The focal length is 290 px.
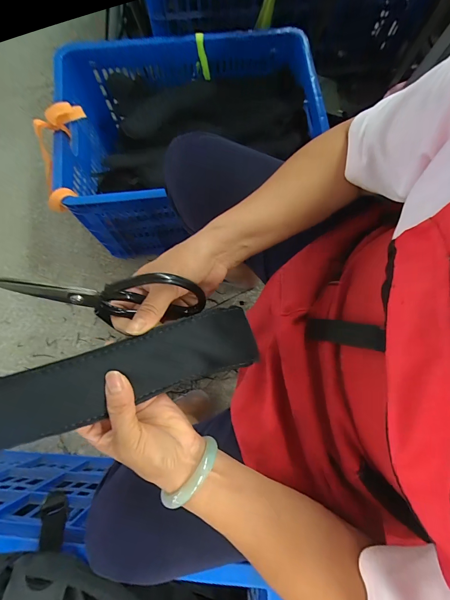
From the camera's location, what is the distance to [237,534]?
26.4cm

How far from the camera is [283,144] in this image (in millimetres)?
698

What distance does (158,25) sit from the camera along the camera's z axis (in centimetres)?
78.1

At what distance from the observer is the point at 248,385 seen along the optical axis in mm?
393

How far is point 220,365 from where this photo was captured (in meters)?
0.299

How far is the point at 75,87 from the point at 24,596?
0.962 m

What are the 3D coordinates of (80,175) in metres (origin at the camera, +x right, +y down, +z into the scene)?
(-0.336, -0.289, 0.684)

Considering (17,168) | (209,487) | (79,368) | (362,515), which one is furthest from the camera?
(17,168)

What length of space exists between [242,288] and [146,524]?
0.627 meters

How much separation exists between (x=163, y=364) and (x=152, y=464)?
8.2 cm

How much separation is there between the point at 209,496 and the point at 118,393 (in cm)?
12.7

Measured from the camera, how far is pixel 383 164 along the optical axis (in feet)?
0.938

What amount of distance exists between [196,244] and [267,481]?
0.824 feet

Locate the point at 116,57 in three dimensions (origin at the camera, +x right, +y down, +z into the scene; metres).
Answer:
(-0.245, -0.548, 0.666)

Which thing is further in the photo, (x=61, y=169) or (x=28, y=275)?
(x=28, y=275)

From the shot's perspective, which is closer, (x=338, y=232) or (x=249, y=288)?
(x=338, y=232)

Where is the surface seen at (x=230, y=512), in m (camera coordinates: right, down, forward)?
(0.005, 0.192, 0.265)

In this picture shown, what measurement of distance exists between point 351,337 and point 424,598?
0.193m

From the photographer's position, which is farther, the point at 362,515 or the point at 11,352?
the point at 11,352

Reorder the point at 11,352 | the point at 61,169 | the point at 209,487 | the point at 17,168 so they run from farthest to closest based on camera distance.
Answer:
the point at 17,168 > the point at 11,352 > the point at 61,169 > the point at 209,487

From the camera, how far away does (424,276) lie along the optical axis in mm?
214

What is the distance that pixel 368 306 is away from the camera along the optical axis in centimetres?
28.7

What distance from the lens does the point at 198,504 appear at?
26.7cm
